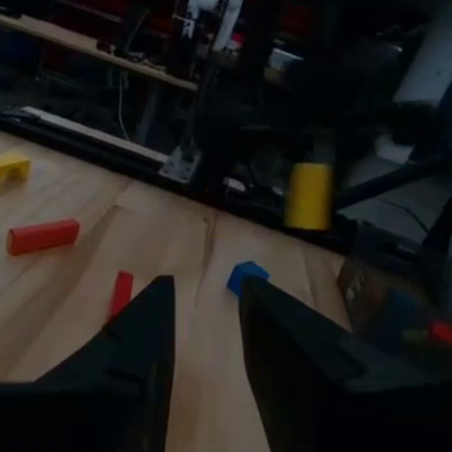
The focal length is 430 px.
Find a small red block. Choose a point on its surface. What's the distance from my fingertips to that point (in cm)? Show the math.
Where the fingertips would meet: pixel (208, 297), depth ≈ 11.0 cm
Small red block: pixel (29, 239), depth ≈ 41.7 cm
Forward = object depth - fingertip depth = 41.7 - 11.0 = 30.7 cm
Right of the fingertips ≈ -14.6 cm
Down from the fingertips ≈ -0.3 cm
Distance = √(forward² + right² + down²) = √(30.7² + (-14.6)² + (-0.3)²) = 34.0 cm
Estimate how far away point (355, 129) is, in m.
0.38
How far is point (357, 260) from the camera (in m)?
0.55
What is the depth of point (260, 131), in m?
0.44
